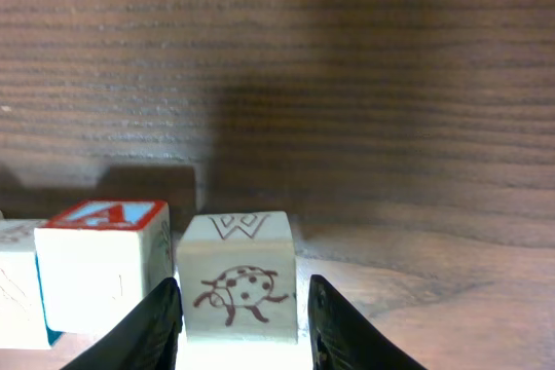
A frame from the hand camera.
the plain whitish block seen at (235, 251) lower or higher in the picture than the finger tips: Higher.
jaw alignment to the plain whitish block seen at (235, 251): Left 0.000 meters, up 0.020 meters.
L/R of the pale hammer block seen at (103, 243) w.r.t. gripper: Left.
